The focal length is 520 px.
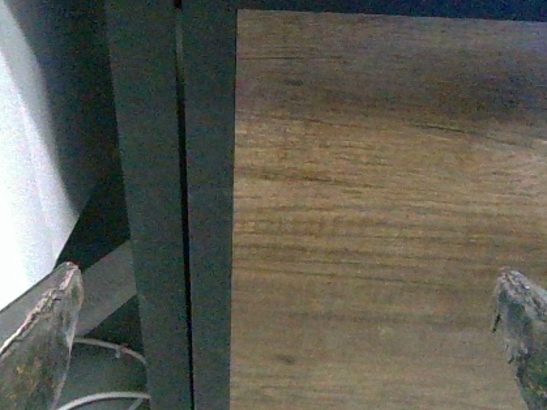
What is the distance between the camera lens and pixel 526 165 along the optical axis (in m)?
0.294

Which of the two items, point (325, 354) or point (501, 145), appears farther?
point (325, 354)

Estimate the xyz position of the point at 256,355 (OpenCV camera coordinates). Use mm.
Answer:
(-13, 113, 398)

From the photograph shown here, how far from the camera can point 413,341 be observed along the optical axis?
38.7cm

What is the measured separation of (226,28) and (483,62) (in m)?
0.127

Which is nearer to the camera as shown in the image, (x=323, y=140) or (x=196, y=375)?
(x=323, y=140)

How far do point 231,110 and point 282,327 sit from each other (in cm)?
17.8

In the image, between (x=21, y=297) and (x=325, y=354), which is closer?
(x=21, y=297)

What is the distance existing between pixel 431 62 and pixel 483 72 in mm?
27

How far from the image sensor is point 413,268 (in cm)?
34.1

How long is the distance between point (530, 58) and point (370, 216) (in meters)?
0.119

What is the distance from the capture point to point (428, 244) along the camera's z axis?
1.078 feet

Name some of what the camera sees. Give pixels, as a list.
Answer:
- black frame post [144, 171]

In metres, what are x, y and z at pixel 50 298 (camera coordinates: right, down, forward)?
(-0.037, 0.015, 0.084)

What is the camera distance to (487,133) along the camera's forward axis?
282mm

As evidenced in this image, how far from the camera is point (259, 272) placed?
0.343m

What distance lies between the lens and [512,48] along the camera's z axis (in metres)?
0.254

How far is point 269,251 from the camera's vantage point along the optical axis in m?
0.331
